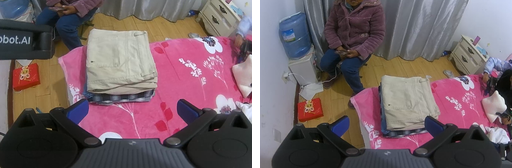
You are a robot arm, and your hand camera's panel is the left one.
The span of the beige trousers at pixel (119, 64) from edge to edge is nine inches.
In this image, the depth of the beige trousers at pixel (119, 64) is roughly eighteen inches.
